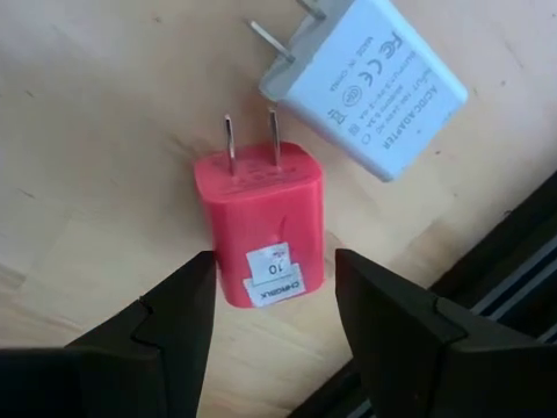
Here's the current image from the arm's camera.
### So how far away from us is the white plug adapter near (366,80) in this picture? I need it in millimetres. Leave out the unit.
102

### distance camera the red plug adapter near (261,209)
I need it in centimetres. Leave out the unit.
10.3

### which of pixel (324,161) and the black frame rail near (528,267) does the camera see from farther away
black frame rail near (528,267)

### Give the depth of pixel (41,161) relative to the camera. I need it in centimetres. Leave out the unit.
10.8

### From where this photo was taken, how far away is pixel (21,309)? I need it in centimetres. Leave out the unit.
12.8

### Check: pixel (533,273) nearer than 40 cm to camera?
Yes

